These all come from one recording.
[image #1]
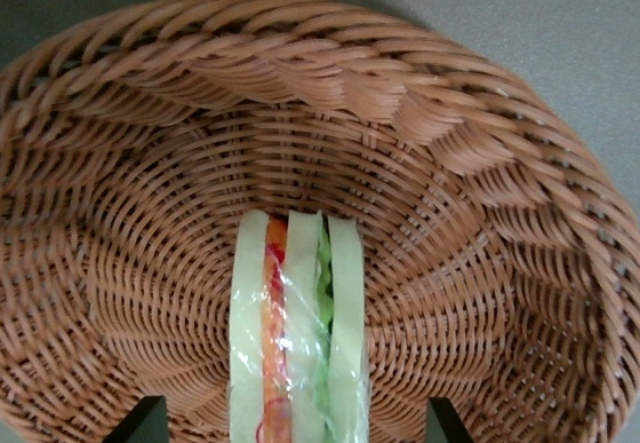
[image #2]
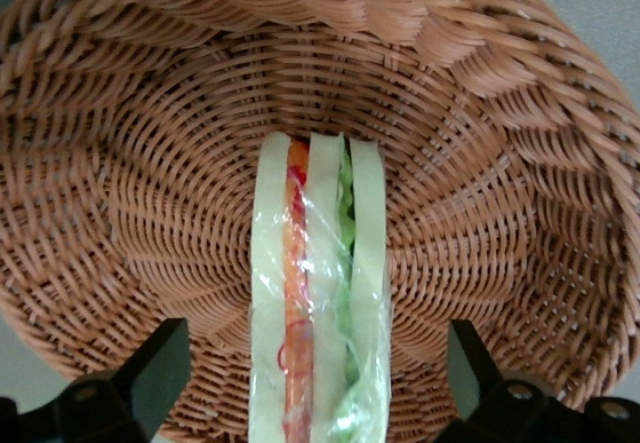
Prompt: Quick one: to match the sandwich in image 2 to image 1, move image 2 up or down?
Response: Down

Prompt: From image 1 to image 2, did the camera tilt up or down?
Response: Down

